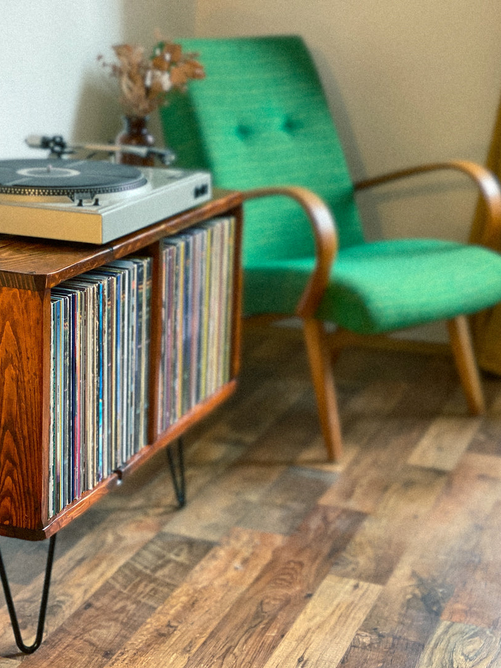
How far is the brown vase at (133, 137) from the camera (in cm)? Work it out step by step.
Opposite edges: (134, 115), (134, 165)
Physical size ≈ 10.9 cm
Apparent size = 165 - 115 = 50 px
Focal length ≈ 1020 px
Depth = focal length × physical size / apparent size = 1020 × 10.9 / 50 = 222.4 cm
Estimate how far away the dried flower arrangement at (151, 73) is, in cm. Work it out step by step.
Opposite edges: (120, 93), (197, 53)
Physical size ≈ 18.8 cm
Apparent size = √((197 - 120)² + (93 - 53)²) = 87 px
Depth = focal length × physical size / apparent size = 1020 × 18.8 / 87 = 220.4 cm
